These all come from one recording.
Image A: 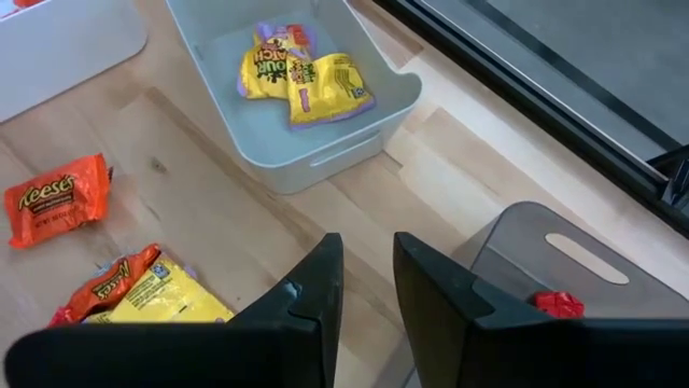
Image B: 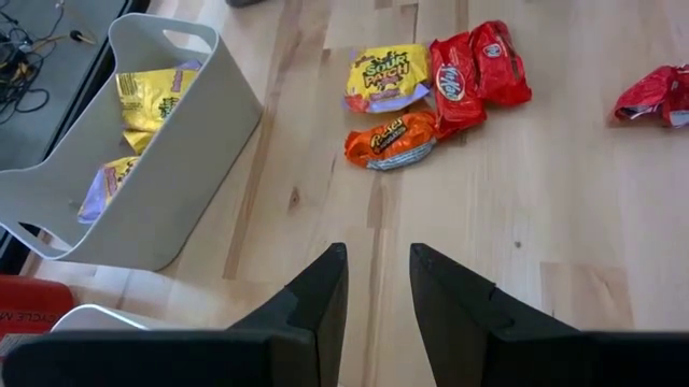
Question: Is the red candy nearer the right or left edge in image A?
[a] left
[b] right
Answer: b

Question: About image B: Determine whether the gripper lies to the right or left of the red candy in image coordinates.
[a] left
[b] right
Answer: a

